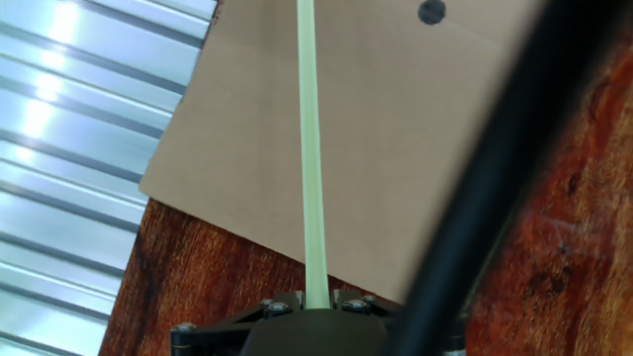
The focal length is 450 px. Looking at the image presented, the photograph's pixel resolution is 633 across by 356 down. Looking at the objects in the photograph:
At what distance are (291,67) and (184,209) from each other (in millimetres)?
143

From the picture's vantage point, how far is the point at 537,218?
38.3 cm

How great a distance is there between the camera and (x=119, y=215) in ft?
1.199

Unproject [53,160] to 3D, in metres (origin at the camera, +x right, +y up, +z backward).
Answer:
(-0.214, 0.019, -0.360)

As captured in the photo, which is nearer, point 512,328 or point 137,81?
point 137,81

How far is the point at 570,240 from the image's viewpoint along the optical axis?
0.386 metres

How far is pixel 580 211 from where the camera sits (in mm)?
385

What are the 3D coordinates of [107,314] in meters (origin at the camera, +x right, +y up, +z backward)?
(-0.176, -0.108, -0.371)

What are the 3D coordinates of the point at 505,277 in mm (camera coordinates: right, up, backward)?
(159, -80, -385)

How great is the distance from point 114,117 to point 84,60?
49 mm

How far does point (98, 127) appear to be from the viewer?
360 millimetres

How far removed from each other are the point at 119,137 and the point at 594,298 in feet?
1.395

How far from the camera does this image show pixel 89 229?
0.365 metres

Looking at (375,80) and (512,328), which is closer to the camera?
(375,80)

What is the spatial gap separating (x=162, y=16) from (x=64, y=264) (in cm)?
21.6

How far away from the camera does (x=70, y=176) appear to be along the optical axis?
14.24 inches

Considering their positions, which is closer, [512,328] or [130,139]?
[130,139]

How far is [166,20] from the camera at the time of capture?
0.356 metres

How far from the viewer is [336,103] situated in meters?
0.363

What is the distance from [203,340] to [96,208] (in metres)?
0.277

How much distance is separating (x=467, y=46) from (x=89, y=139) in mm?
314
